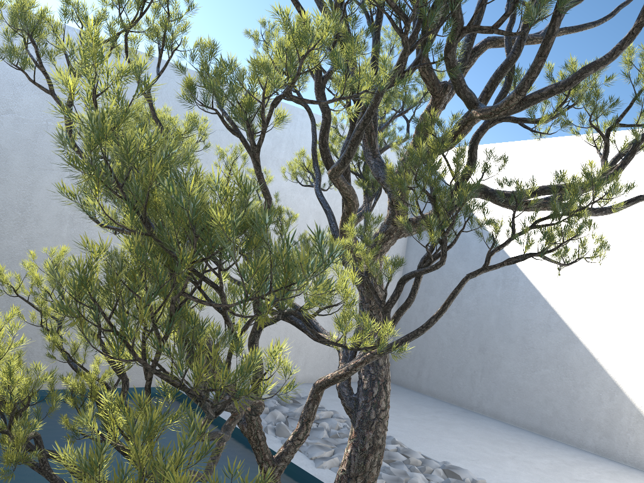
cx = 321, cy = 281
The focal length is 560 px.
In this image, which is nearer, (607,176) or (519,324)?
(607,176)

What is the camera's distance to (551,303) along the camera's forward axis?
5.11 meters

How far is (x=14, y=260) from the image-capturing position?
4084mm

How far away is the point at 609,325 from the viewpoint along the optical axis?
4.69m

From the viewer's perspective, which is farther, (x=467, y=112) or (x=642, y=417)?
(x=642, y=417)

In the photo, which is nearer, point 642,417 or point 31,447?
point 31,447

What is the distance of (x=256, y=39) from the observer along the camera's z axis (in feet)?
7.87

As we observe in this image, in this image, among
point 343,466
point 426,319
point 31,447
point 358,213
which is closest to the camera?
point 31,447

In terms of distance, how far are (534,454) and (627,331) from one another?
4.17 ft

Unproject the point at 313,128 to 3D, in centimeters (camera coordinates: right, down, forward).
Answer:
(-4, -73, 263)

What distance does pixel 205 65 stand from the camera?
1.41 meters

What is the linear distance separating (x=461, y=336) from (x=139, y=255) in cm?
540

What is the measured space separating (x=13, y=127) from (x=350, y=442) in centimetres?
338

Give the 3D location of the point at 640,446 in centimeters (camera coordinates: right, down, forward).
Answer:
(253, 131, 442)

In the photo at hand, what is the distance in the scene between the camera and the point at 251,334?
1.50 metres

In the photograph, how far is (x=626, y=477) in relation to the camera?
415 cm

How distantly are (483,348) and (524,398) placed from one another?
0.64 meters

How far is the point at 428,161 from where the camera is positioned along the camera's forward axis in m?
1.67

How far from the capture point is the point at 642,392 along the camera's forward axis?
4.45 m

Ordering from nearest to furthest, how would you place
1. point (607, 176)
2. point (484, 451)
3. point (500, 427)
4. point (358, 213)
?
point (607, 176), point (358, 213), point (484, 451), point (500, 427)

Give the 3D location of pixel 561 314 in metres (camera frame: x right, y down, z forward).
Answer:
(2.17, 0.30, 5.02)

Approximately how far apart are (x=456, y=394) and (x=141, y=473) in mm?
5509

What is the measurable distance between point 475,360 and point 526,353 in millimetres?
580
